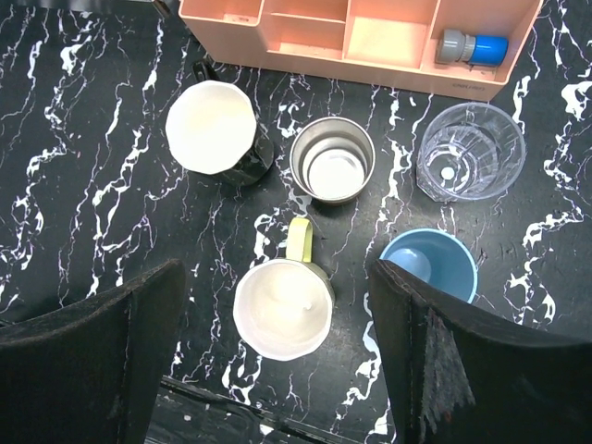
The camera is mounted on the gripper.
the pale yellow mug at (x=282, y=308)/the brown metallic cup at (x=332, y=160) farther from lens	The brown metallic cup
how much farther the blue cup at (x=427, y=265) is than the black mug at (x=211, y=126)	6.0 centimeters
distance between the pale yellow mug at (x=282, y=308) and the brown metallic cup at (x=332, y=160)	17.4 centimeters
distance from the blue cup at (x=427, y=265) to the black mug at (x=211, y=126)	25.8 centimeters
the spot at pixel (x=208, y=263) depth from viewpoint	42.7 centimeters
